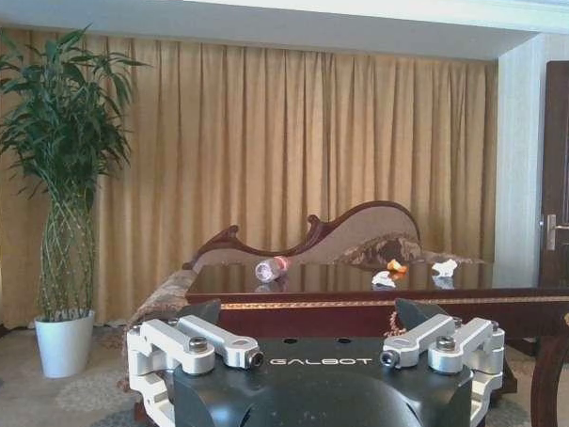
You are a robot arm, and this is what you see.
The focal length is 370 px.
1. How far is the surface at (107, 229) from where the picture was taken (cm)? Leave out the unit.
297.1
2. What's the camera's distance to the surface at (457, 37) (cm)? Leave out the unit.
269.5
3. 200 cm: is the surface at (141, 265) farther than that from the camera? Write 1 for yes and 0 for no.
1
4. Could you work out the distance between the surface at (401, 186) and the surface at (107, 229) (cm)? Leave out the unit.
250.7
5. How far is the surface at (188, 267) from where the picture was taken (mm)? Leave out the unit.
2491
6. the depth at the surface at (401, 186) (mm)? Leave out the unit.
3314
